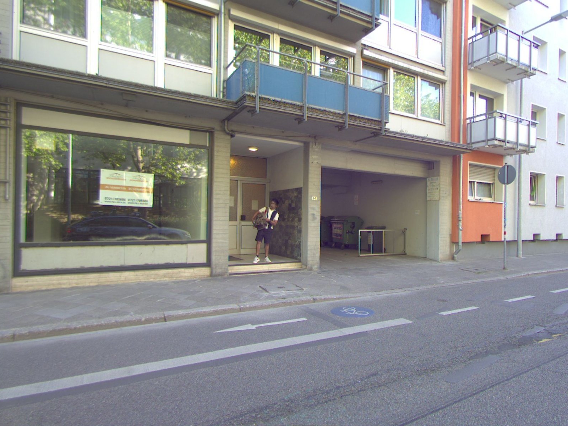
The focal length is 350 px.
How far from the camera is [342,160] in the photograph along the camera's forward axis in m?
10.6

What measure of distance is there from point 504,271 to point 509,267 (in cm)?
69

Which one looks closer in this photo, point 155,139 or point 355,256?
point 155,139

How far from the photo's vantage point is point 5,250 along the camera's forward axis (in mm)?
6620

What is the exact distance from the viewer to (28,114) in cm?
683

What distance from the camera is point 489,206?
505 inches

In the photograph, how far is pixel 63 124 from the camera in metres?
7.09

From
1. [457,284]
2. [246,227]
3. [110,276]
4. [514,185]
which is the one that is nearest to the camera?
[110,276]

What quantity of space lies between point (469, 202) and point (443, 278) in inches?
191

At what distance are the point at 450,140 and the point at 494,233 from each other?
4708mm

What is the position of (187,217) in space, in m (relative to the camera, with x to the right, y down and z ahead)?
(-2.65, 0.12, 9.88)

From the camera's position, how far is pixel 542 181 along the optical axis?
14584 mm

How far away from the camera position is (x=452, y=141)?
418 inches

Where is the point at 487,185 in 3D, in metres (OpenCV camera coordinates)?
(8.12, -1.07, 13.44)

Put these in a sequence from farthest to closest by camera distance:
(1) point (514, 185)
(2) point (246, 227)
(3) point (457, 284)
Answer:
1. (1) point (514, 185)
2. (2) point (246, 227)
3. (3) point (457, 284)

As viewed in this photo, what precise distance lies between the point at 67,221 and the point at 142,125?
1351cm

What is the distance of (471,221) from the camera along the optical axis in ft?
40.5

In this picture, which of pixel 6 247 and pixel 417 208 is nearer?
pixel 6 247

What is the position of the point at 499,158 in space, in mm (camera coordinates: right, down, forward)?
(8361, -2030, 13070)

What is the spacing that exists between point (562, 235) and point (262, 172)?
14.6 metres

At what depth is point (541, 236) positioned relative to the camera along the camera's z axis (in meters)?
14.9

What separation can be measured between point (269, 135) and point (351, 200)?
8.31 m

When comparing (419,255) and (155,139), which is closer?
(155,139)
